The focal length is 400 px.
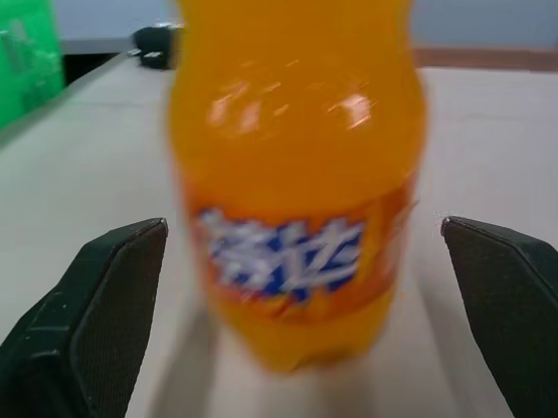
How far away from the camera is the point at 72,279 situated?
0.066 metres

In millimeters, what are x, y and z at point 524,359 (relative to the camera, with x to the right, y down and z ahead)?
(43, 27, 69)

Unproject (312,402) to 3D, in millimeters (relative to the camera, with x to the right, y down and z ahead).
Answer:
(8, 50, 100)

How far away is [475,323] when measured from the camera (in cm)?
8.8

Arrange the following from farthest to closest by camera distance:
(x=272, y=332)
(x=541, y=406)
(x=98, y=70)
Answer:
(x=98, y=70) → (x=272, y=332) → (x=541, y=406)

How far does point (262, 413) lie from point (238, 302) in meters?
0.033

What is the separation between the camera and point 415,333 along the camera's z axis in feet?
0.376

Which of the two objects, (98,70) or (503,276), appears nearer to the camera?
(503,276)

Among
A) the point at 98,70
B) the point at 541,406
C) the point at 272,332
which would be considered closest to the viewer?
the point at 541,406

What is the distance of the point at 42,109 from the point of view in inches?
11.25

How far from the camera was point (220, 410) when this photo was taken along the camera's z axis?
99mm

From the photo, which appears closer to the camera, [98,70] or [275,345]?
[275,345]

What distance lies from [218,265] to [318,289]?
0.070 ft

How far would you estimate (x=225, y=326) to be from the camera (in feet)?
0.393

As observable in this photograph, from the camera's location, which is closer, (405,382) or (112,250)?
(112,250)

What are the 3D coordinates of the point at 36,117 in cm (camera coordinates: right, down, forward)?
(-17.0, -6.5, 27.3)

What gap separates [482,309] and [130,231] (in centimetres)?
7.8

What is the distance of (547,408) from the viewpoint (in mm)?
64

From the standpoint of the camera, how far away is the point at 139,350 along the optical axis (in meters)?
0.082

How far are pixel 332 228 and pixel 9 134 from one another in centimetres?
26.1

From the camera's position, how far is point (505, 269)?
7.6 centimetres

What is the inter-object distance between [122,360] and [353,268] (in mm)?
48
